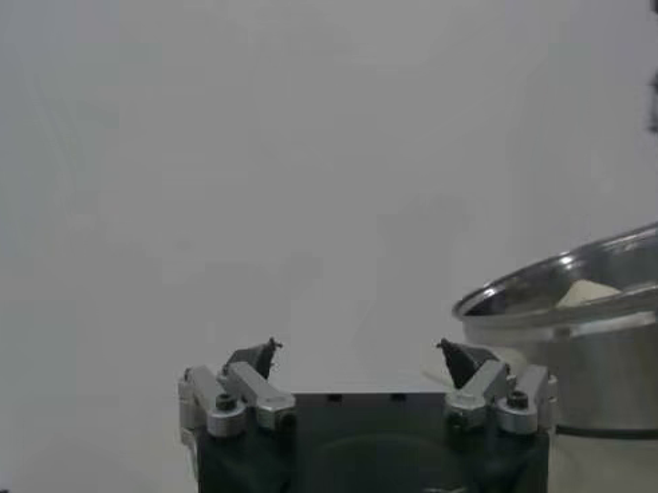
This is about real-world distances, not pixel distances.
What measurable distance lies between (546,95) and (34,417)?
0.837 metres

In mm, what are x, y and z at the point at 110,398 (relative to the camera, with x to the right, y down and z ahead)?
(-288, 200, 581)

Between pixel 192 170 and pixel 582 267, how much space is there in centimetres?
47.9

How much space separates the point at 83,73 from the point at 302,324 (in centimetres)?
44.2

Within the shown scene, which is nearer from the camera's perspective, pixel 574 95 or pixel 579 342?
pixel 579 342

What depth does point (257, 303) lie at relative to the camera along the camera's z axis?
1.962ft

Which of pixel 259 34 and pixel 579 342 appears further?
pixel 259 34

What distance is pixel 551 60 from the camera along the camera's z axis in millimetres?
647

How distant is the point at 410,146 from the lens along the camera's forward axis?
2.037 ft

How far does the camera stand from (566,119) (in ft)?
2.121

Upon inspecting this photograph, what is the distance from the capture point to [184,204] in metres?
0.592

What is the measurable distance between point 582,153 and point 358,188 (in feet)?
1.125

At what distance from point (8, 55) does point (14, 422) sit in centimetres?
47.6

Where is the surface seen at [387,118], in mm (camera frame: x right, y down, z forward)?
(83, -179, 619)

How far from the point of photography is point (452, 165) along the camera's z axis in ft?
2.053

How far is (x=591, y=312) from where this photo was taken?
224 millimetres

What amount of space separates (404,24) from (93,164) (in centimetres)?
46.9

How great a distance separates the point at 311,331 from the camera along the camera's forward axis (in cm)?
60.4

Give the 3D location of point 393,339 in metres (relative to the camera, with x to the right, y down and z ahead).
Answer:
(0.090, 0.130, 0.613)

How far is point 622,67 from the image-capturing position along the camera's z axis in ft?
2.158
